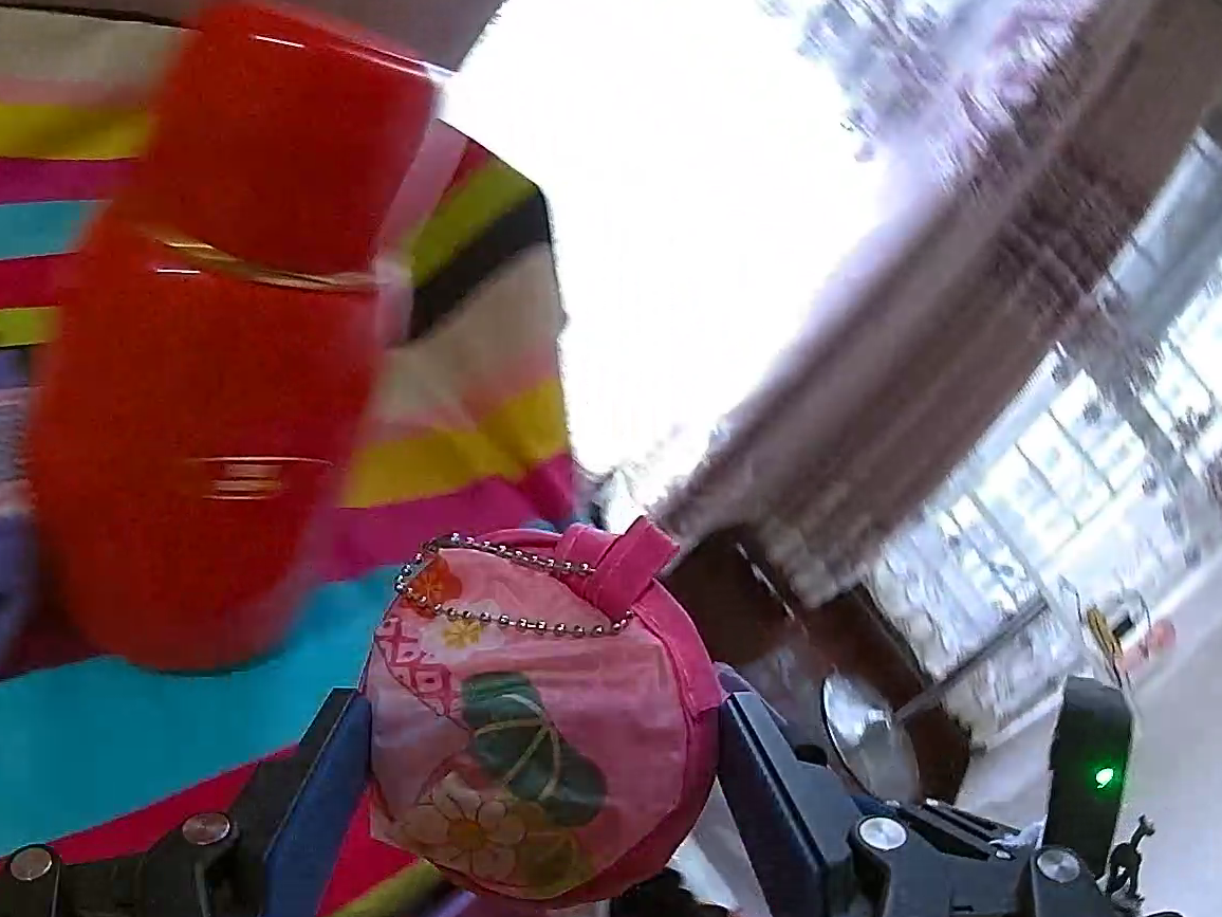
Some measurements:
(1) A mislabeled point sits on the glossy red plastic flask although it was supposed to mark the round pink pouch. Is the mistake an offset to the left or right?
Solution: Left
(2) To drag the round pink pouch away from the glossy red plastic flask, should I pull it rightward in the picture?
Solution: Yes
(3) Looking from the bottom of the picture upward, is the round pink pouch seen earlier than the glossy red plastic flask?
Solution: Yes
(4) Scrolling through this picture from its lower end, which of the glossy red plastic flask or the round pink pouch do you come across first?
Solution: The round pink pouch
